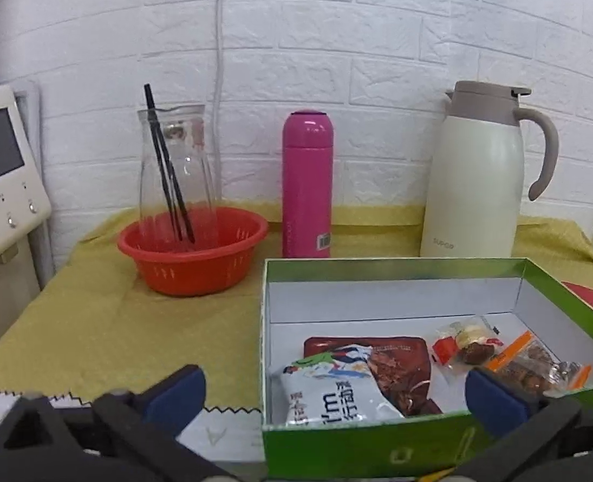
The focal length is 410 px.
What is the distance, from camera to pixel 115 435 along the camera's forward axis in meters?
0.08

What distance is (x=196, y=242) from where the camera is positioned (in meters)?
0.47

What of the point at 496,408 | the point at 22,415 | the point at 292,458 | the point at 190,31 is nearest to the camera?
the point at 22,415

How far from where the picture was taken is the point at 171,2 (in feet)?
1.58

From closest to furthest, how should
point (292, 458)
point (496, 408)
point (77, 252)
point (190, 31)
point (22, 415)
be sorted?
point (22, 415) → point (496, 408) → point (292, 458) → point (190, 31) → point (77, 252)

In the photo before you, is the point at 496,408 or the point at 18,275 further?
the point at 18,275

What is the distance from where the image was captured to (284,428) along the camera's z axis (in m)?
0.18

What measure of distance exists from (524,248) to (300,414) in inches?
20.68

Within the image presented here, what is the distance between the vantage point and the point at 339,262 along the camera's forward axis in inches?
14.85

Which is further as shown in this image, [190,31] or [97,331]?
[190,31]

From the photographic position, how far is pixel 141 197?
0.43 metres

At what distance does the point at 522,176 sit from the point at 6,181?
69.8 centimetres

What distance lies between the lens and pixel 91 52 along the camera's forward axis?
49.8 centimetres

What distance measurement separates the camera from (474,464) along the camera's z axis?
0.06m

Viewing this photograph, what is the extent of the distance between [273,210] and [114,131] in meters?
0.27

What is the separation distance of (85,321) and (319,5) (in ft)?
1.61

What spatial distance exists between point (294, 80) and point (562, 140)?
447 mm

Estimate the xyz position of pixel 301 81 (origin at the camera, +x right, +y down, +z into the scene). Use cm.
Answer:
(0.4, -22.1, 53.0)

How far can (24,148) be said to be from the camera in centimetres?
49.9

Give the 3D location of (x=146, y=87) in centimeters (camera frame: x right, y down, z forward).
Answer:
(-15.8, -16.0, 37.9)

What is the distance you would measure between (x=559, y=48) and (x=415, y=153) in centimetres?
31.9

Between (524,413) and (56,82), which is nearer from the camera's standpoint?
(524,413)

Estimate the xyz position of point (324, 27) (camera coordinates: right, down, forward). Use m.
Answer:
(0.032, -0.296, 0.502)
